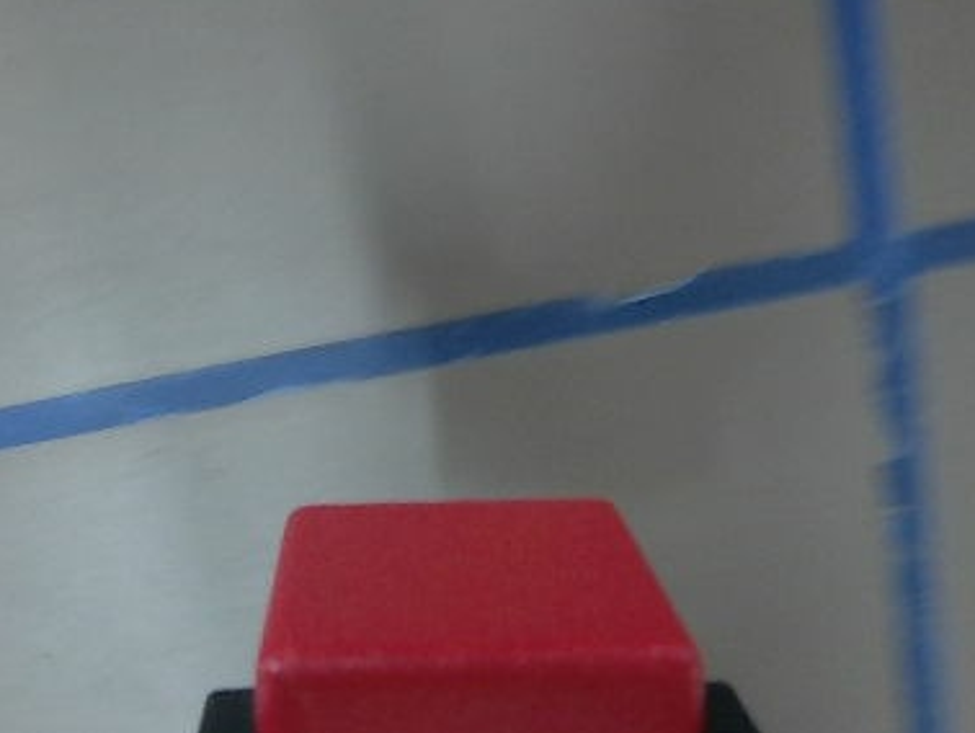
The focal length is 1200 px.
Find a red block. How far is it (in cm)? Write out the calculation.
Pixel: (483, 685)
Endpoints: (256, 718), (700, 718)
Size in pixels = 700 - 256 = 444 px
Actual size ≈ 5.0 cm
Distance from the camera = focal length × actual size / size in pixels = 1200 × 5.0 / 444 = 13.5 cm
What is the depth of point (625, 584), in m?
0.149
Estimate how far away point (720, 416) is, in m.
0.275
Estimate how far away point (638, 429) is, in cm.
27.7
